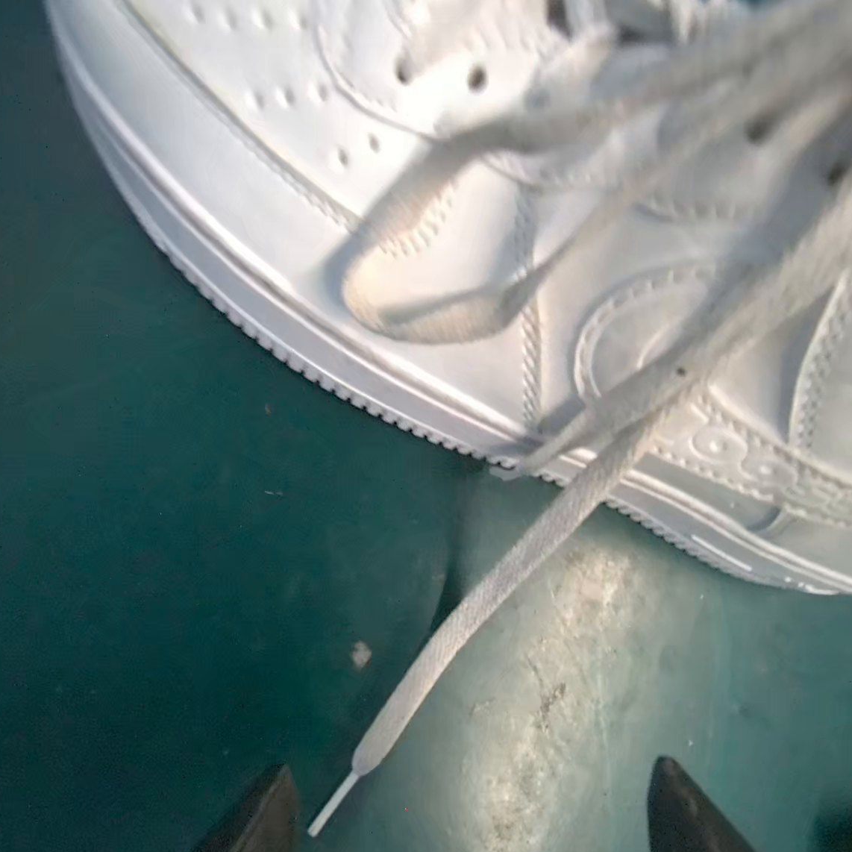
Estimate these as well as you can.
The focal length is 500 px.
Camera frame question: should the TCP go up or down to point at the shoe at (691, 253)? up
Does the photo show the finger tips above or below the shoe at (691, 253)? below
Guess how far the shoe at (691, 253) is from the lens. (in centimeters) 9.2 centimeters
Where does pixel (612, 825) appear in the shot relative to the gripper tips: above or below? below
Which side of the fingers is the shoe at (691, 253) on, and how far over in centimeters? right 4.2 centimeters
